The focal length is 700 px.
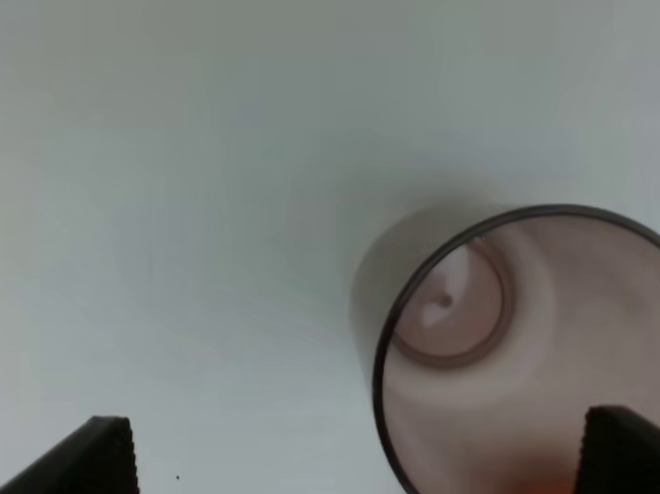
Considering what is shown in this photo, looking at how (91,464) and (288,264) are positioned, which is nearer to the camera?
(91,464)

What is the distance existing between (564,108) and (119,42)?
5.55 inches

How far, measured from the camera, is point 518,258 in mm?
228

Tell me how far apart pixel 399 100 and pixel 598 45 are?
0.218ft

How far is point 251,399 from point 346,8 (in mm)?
127

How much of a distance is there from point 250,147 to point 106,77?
48 millimetres

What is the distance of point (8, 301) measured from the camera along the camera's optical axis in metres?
0.218

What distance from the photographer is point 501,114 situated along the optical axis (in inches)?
8.87

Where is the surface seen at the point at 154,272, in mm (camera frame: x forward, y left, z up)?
(221, 55, -8)

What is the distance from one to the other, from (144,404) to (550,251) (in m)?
0.138

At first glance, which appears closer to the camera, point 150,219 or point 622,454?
point 622,454

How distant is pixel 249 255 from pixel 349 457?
0.242ft

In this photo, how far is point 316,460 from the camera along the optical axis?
0.228m

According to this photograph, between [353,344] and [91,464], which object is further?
[353,344]

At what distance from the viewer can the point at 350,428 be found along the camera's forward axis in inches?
8.99

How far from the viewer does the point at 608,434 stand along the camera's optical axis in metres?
0.105

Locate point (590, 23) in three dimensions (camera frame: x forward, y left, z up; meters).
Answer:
(0.225, -0.083, 0.071)

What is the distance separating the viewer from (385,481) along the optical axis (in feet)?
0.756

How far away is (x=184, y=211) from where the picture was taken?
0.722ft

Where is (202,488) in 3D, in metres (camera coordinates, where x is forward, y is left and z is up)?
(0.226, 0.041, -0.078)

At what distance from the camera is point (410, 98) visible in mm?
223
